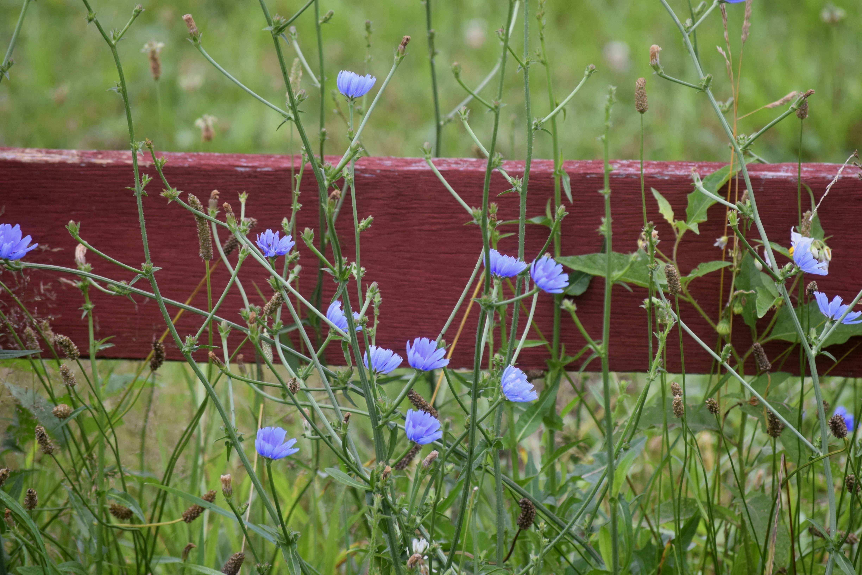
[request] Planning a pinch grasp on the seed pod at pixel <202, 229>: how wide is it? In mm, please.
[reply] 9 millimetres.
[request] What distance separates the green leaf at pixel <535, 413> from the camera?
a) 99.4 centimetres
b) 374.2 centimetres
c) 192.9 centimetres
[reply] a
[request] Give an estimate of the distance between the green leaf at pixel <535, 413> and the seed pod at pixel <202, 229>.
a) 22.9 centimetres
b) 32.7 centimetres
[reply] b
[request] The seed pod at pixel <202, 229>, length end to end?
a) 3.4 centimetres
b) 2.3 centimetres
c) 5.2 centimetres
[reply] c
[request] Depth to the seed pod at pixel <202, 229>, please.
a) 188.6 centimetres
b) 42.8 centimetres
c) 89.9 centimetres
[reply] c
